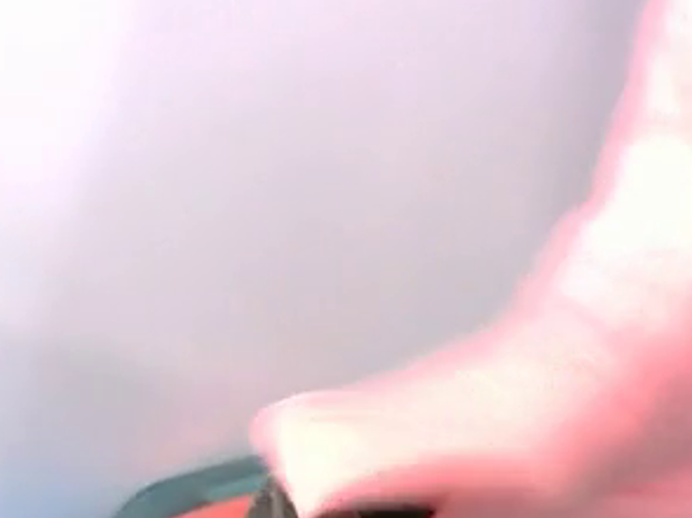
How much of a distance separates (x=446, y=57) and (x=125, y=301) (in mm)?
346

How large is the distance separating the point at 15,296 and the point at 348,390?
0.32 m

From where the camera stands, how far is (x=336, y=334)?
83.6cm

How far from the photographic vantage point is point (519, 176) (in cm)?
72.5

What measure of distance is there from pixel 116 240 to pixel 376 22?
0.28 metres

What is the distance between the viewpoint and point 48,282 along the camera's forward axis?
2.571 ft

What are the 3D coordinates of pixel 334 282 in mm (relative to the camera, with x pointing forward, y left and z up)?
(793, 10, -21)

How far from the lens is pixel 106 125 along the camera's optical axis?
0.68 meters

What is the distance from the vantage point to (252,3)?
628mm

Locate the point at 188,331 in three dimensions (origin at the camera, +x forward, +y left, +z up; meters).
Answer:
(0.828, 0.142, -0.066)

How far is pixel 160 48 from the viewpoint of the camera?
0.65 meters

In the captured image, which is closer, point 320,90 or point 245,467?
point 320,90

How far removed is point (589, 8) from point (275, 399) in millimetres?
460

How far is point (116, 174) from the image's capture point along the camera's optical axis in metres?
0.71

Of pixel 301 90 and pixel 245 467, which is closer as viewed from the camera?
pixel 301 90

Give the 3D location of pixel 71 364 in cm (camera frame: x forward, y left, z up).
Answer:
(85.3, 25.9, -9.9)

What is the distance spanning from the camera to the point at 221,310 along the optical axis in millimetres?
810

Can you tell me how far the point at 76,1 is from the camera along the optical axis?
62.2 centimetres

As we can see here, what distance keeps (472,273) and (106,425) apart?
1.322 feet

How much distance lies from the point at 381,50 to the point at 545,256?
0.24 m
